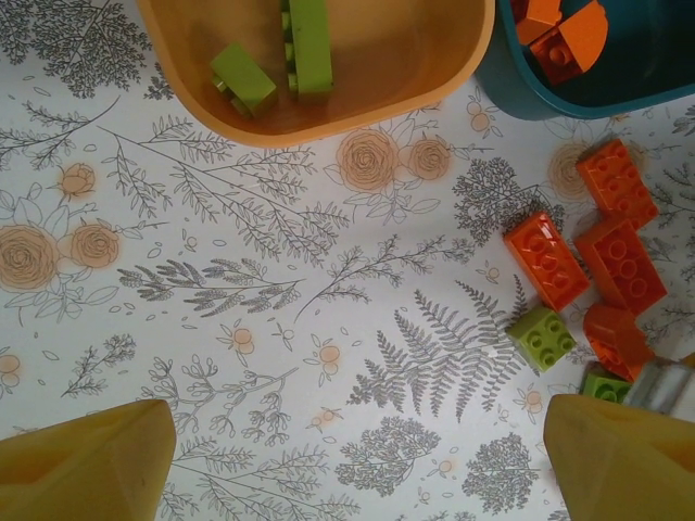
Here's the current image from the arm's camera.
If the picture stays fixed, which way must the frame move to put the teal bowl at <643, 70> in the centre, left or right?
Right.
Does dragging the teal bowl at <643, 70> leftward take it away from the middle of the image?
No.
